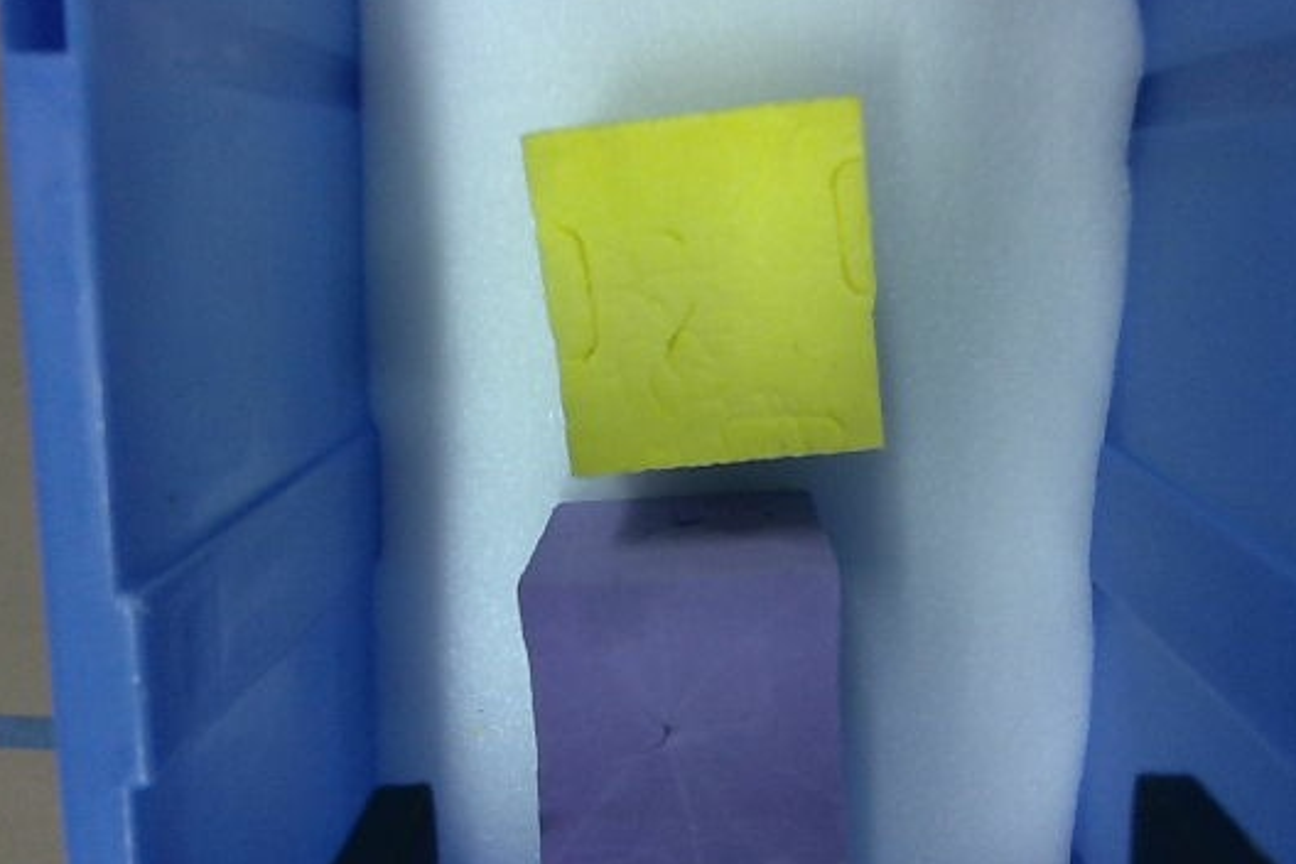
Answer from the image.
### The yellow block @ (705,283) narrower than 40 mm?
1. No 2. Yes
1.

### For the purple block @ (681,725) to reach the location of the yellow block @ (705,283), what distances along the camera's left/right, up/down and forward/back are needed?
1. right 4 mm, then down 82 mm, then back 14 mm 2. right 4 mm, then up 82 mm, then back 14 mm
2.

